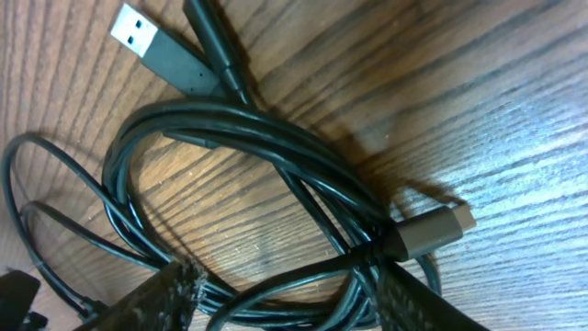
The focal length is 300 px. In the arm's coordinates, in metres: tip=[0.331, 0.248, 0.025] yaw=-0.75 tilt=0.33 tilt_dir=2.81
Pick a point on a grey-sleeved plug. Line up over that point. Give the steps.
Grey-sleeved plug: pixel (434, 229)
Where the gripper would land: (315, 209)
Error right in the image ≈ 0.041 m
Error up in the image ≈ 0.013 m (as if seen from straight overhead; perspective puts the point's pixel below the landing spot)
Image right, in the arm's axes = (cos(yaw), sin(yaw)) = (cos(-0.75), sin(-0.75)) = (0.732, -0.682)
Image up, in the arm's axes = (-sin(yaw), cos(yaw)) = (0.682, 0.732)
Move = error right × image right + error up × image up = 0.041 × (0.732, -0.682) + 0.013 × (0.682, 0.732) = (0.039, -0.018) m
Target = tip + move = (0.331, 0.248) + (0.039, -0.018) = (0.370, 0.230) m
Distance to move = √(0.039² + (-0.018)²) = 0.043 m
Lined up before the move (within 0.02 m)? 0.043 ≥ 0.02, so no
